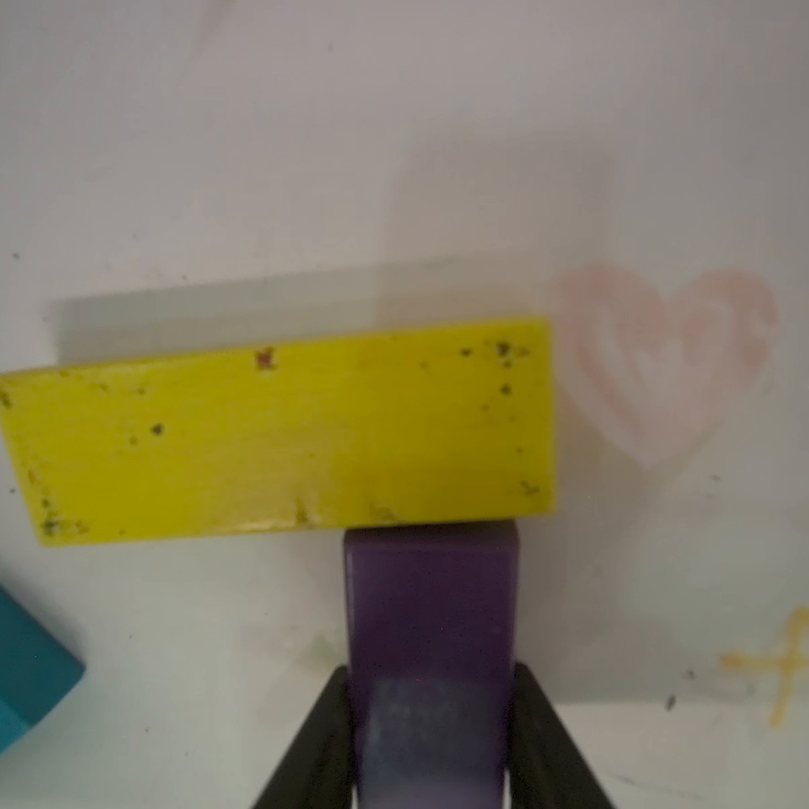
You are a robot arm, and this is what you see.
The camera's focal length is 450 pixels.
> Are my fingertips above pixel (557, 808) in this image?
Yes.
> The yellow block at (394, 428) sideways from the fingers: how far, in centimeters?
0.6 cm left to line up with the yellow block at (394, 428).
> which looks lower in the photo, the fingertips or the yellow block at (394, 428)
In the photo, the fingertips appear lower than the yellow block at (394, 428).
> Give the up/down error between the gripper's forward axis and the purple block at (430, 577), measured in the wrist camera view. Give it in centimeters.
Around 3.2 cm up, I think.
